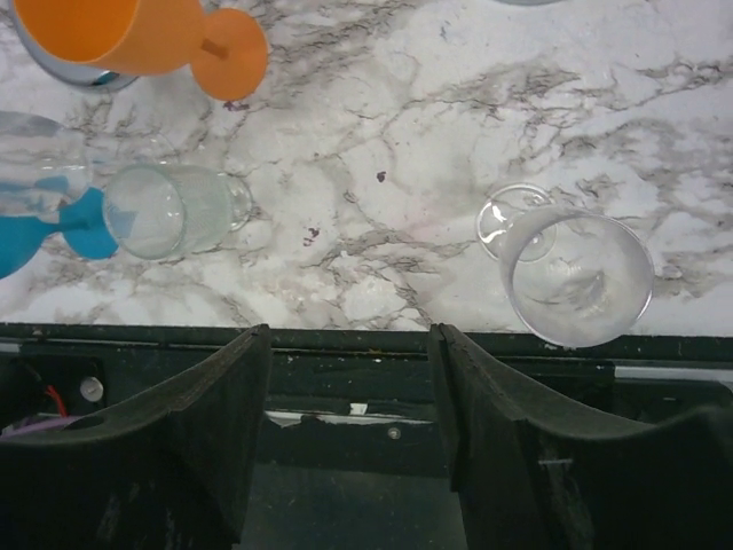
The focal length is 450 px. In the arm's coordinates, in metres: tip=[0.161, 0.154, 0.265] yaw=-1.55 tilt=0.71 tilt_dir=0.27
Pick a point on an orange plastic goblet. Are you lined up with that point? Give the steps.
Orange plastic goblet: at (128, 37)
Spot straight below the gripper: (427, 248)
Error right in the image ≈ -0.142 m
Error up in the image ≈ 0.132 m
Image right, in the arm's axes = (cos(yaw), sin(yaw)) = (cos(-1.55), sin(-1.55)) = (0.021, -1.000)
Image up, in the arm's axes = (-sin(yaw), cos(yaw)) = (1.000, 0.021)
Move = error right × image right + error up × image up = -0.142 × (0.021, -1.000) + 0.132 × (1.000, 0.021) = (0.129, 0.145) m
New position = tip + move = (0.161, 0.154) + (0.129, 0.145) = (0.290, 0.299) m
Distance to move = √(0.129² + 0.145²) = 0.194 m
Lined up (within 0.02 m)? 0.194 ≥ 0.02, so no
